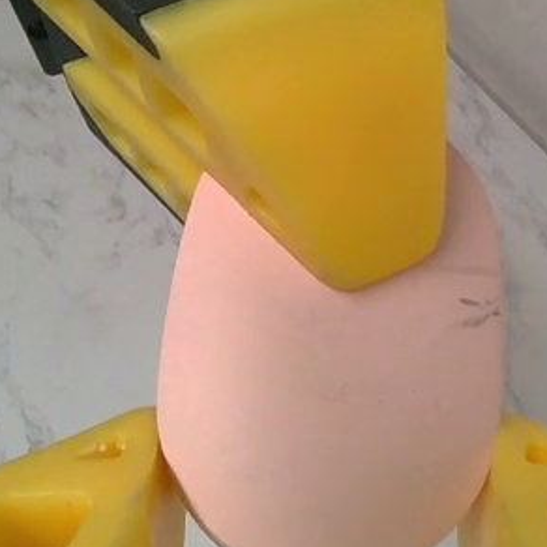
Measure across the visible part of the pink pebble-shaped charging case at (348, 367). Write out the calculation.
True size ~ 4.0 cm
Edges: (160, 376), (502, 361)
Size in the image = sqrt((502 - 160)**2 + (376 - 361)**2) = 342 px
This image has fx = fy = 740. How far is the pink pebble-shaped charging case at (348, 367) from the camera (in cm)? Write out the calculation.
Depth = focal length * true size / size in the image = 740 * 4.0 / 342 = 8.7 cm
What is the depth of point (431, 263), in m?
0.09
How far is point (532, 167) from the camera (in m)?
0.65
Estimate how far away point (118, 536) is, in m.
0.06
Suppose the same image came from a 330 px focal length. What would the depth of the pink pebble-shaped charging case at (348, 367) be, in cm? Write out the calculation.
Depth = focal length * true size / size in the image = 330 * 4.0 / 342 = 3.9 cm
